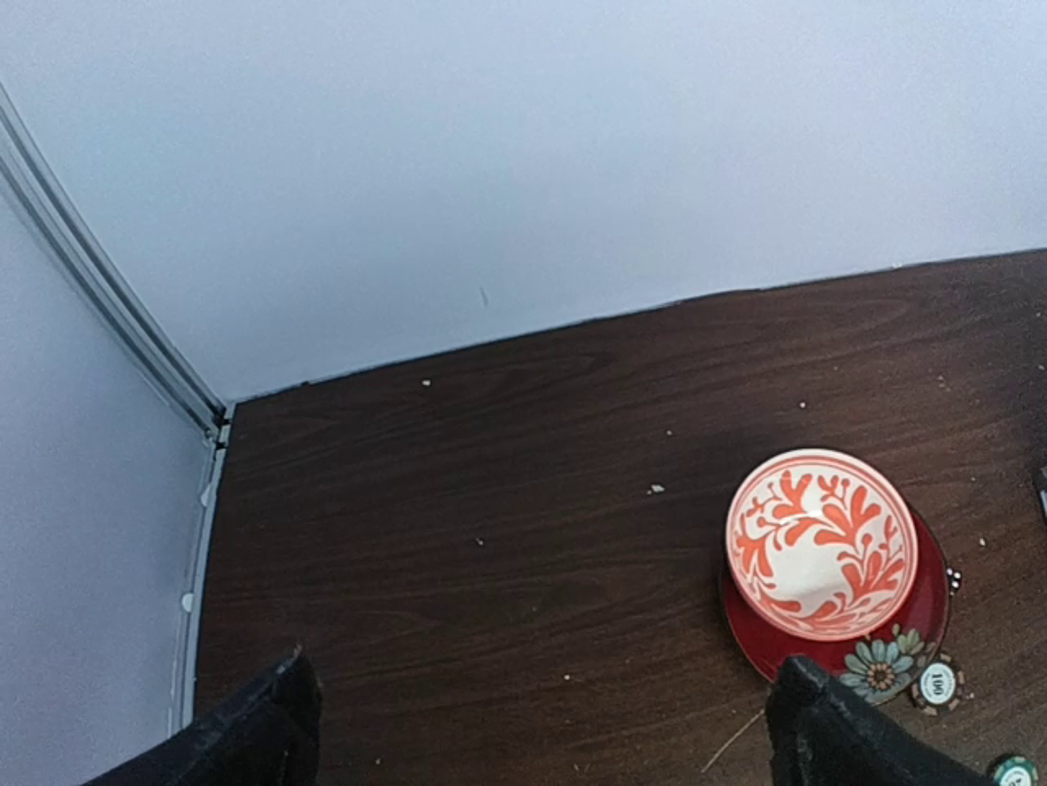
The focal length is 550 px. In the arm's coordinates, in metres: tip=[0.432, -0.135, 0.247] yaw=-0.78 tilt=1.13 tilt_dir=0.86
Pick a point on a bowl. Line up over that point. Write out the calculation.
Bowl: at (823, 547)
Where the gripper would land: (597, 762)
Error right in the picture ≈ 0.148 m
Error up in the picture ≈ 0.112 m
Picture right, in the arm's axes = (cos(yaw), sin(yaw)) = (cos(-0.78), sin(-0.78)) = (0.711, -0.703)
Picture up, in the arm's axes = (-sin(yaw), cos(yaw)) = (0.703, 0.711)
Move = error right × picture right + error up × picture up = 0.148 × (0.711, -0.703) + 0.112 × (0.703, 0.711) = (0.184, -0.024) m
Goal = tip + move = (0.432, -0.135) + (0.184, -0.024) = (0.616, -0.159) m
Distance to move = √(0.184² + (-0.024)²) = 0.186 m
Lined up to begin with (within 0.02 m)? 0.186 ≥ 0.02, so no
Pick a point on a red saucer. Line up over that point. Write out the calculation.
Red saucer: at (880, 662)
Where the gripper would land: (597, 762)
Error right in the picture ≈ 0.176 m
Error up in the picture ≈ 0.037 m
Picture right, in the arm's axes = (cos(yaw), sin(yaw)) = (cos(-0.78), sin(-0.78)) = (0.711, -0.703)
Picture up, in the arm's axes = (-sin(yaw), cos(yaw)) = (0.703, 0.711)
Move = error right × picture right + error up × picture up = 0.176 × (0.711, -0.703) + 0.037 × (0.703, 0.711) = (0.151, -0.097) m
Goal = tip + move = (0.432, -0.135) + (0.151, -0.097) = (0.583, -0.232) m
Distance to move = √(0.151² + (-0.097)²) = 0.179 m
Lined up to begin with (within 0.02 m)? 0.179 ≥ 0.02, so no
